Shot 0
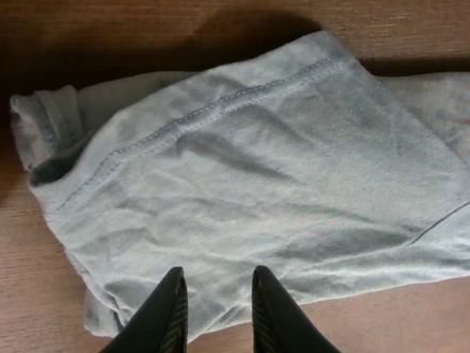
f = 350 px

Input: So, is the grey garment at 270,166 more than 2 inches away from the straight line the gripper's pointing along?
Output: No.
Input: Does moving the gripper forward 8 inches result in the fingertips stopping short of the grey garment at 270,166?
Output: No.
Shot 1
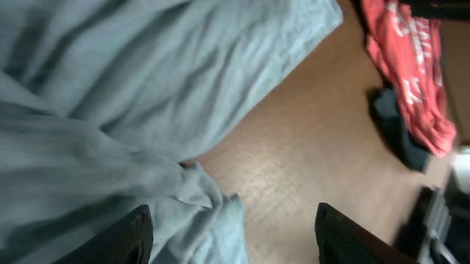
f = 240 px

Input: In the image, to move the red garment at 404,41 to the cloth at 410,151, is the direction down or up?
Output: down
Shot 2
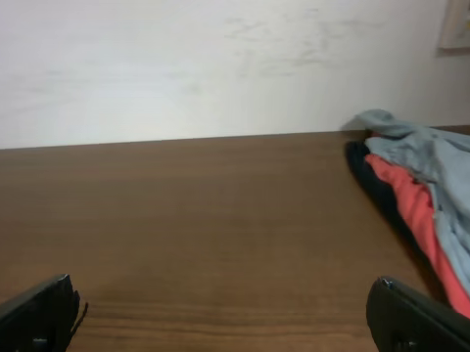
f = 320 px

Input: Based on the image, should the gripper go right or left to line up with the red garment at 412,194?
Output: right
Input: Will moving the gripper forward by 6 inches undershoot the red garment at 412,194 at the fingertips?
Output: Yes.
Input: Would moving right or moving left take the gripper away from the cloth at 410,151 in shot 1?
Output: left
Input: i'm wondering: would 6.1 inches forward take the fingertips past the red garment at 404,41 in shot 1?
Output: No.
